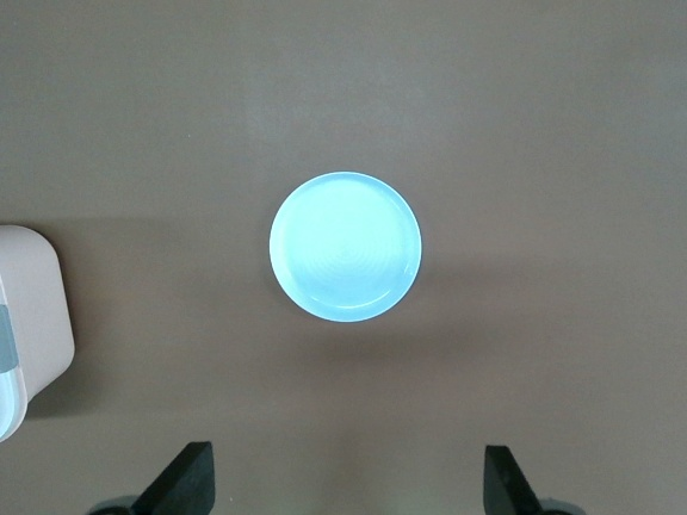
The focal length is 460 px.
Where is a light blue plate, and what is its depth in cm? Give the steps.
Location: (346, 237)
Edge pixels: (270, 246), (420, 246)
Span in pixels = 420 - 270 = 150 px
Real span: about 18.4 cm
Depth = focal length * real span / span in pixels = 460 * 18.4 / 150 = 56.4 cm
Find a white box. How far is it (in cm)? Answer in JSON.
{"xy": [36, 327], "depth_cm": 49.8}
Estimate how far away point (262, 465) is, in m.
0.649
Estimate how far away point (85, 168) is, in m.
0.547
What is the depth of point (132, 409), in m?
0.621
